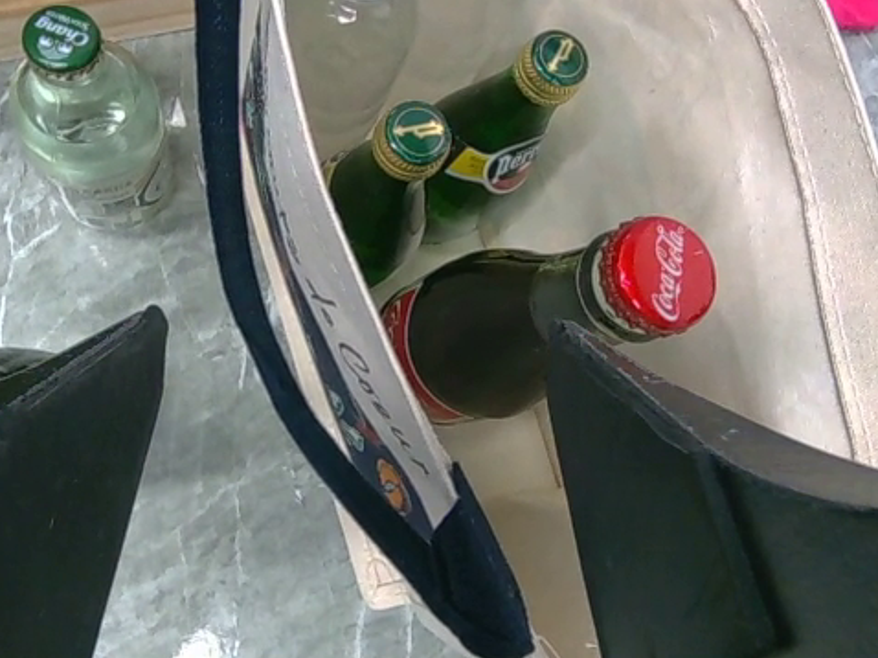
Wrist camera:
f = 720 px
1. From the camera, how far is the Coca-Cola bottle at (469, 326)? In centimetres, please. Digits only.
23.2
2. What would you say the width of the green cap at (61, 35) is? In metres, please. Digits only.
0.027
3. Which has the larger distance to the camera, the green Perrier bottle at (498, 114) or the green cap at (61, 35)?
green Perrier bottle
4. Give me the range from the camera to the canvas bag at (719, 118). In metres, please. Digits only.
0.281
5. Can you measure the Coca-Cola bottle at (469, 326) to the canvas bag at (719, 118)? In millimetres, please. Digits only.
138
